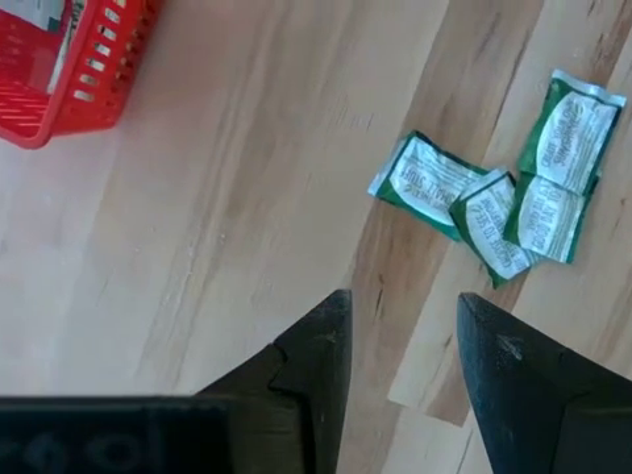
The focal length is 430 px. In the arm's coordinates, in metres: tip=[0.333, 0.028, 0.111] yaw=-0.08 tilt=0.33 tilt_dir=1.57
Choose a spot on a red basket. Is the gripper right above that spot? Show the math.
Red basket: pixel (1, 50)
Spot straight below the gripper: (399, 274)
Offset right in the picture ≈ -0.199 m
Offset up in the picture ≈ 0.114 m
Picture right, in the arm's axes = (cos(yaw), sin(yaw)) = (cos(-0.08), sin(-0.08)) = (0.997, -0.080)
Picture up, in the arm's axes = (-sin(yaw), cos(yaw)) = (0.080, 0.997)
Move = offset right · picture right + offset up · picture up = -0.199 · (0.997, -0.080) + 0.114 · (0.080, 0.997) = (-0.189, 0.130) m
Target = tip + move = (0.333, 0.028) + (-0.189, 0.130) = (0.144, 0.158) m
Length of the move = √((-0.189)² + 0.130²) = 0.229 m
Lined up (within 0.02 m)? 0.229 ≥ 0.02, so no
